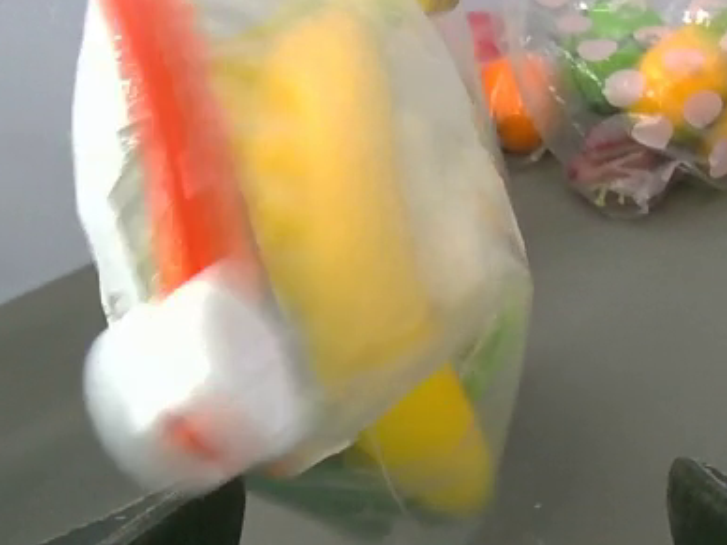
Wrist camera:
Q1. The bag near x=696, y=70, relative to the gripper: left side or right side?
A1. My answer: right.

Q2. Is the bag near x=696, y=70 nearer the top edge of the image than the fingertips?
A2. Yes.

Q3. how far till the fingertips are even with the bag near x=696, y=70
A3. That'd be 14 in.

